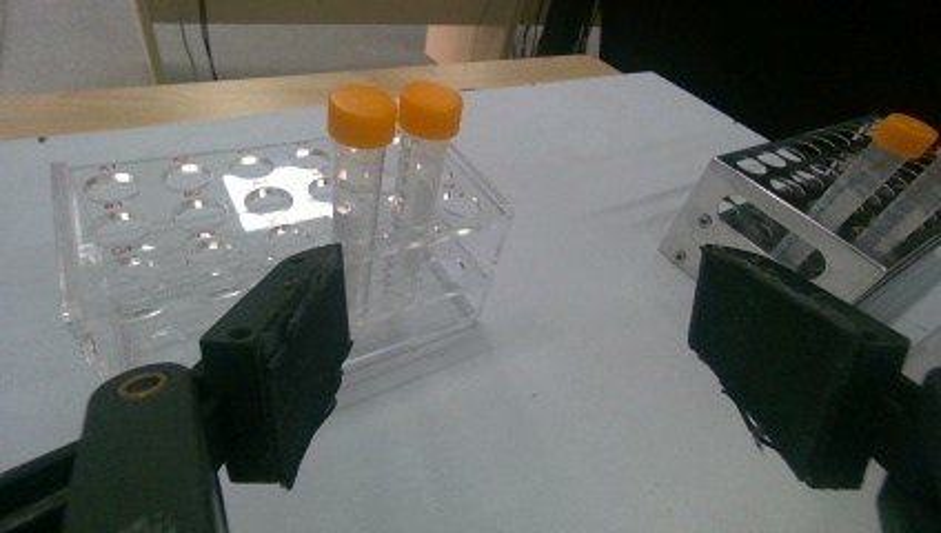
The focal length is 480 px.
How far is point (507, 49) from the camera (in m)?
1.79
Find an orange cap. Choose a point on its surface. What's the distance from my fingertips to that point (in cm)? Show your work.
Where the fingertips would meet: at (512, 275), depth: about 11.2 cm
Orange cap: at (360, 107), depth: about 14.3 cm
Forward = object depth - fingertip depth = 14.3 - 11.2 = 3.1 cm
Right of the fingertips: about -4.2 cm
Down from the fingertips: about -4.9 cm
Straight-line distance = sqrt(forward^2 + right^2 + down^2) = sqrt(3.1^2 + (-4.2)^2 + (-4.9)^2) = 7.2 cm
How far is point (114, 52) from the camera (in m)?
1.77
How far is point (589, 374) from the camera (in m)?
0.24
